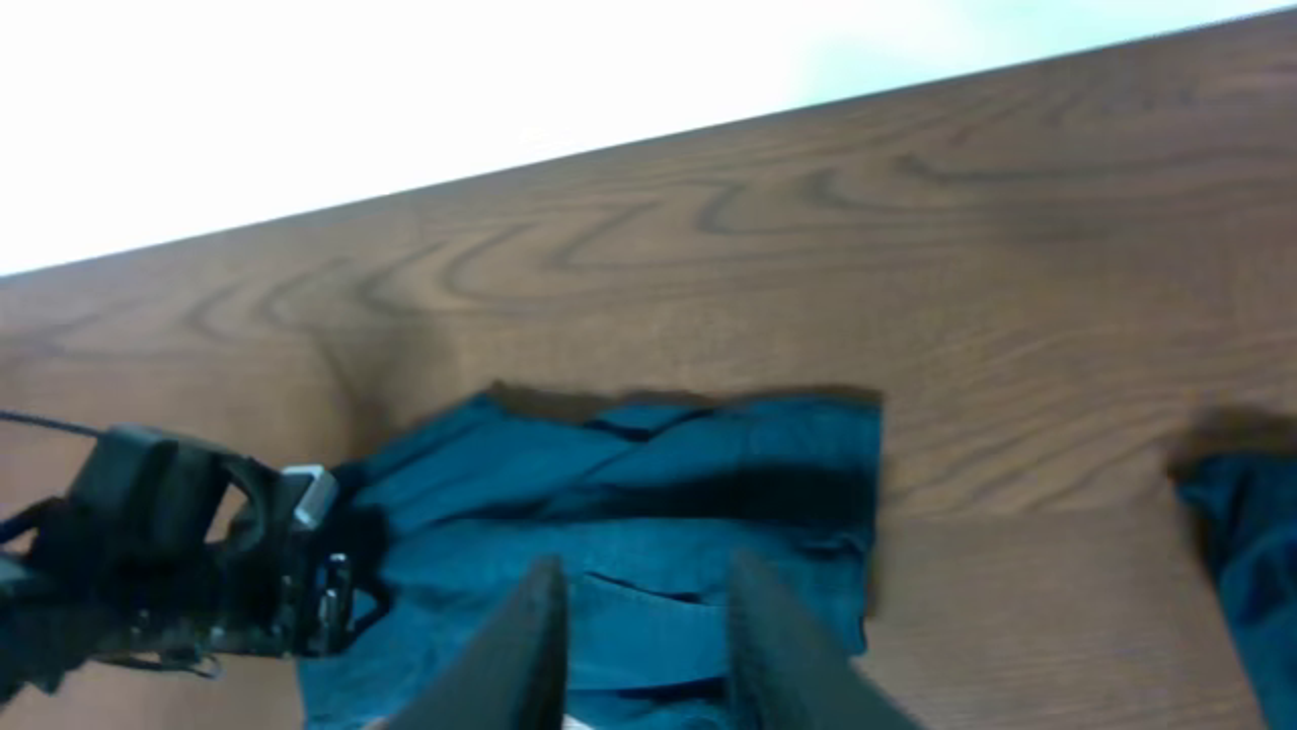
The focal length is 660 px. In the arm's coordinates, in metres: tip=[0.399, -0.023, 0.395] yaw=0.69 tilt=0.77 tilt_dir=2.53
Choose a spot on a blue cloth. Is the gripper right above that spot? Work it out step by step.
Blue cloth: pixel (637, 493)
Where the gripper would land: (786, 580)
Offset right in the picture: about -0.104 m
Offset up in the picture: about 0.060 m
Picture right, in the arm's axes = (cos(yaw), sin(yaw)) = (cos(0.69), sin(0.69)) = (0.771, 0.637)
Picture up, in the arm's axes = (-sin(yaw), cos(yaw)) = (-0.637, 0.771)
Move = offset right * picture right + offset up * picture up = -0.104 * (0.771, 0.637) + 0.060 * (-0.637, 0.771) = (-0.118, -0.020) m
Target = tip + move = (0.399, -0.023) + (-0.118, -0.020) = (0.281, -0.043) m
Distance to move = sqrt((-0.118)^2 + (-0.020)^2) = 0.120 m
Lined up (within 0.02 m)? 0.120 >= 0.02, so no
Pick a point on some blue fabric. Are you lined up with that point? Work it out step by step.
Blue fabric: pixel (1241, 489)
Where the gripper would land: (786, 580)
Offset right in the picture: about 0.261 m
Offset up in the picture: about 0.051 m
Picture right, in the arm's axes = (cos(yaw), sin(yaw)) = (cos(0.69), sin(0.69)) = (0.771, 0.637)
Picture up, in the arm's axes = (-sin(yaw), cos(yaw)) = (-0.637, 0.771)
Move = offset right * picture right + offset up * picture up = 0.261 * (0.771, 0.637) + 0.051 * (-0.637, 0.771) = (0.169, 0.206) m
Target = tip + move = (0.399, -0.023) + (0.169, 0.206) = (0.568, 0.183) m
Distance to move = sqrt(0.169^2 + 0.206^2) = 0.266 m
Lined up (within 0.02 m)? 0.266 >= 0.02, so no
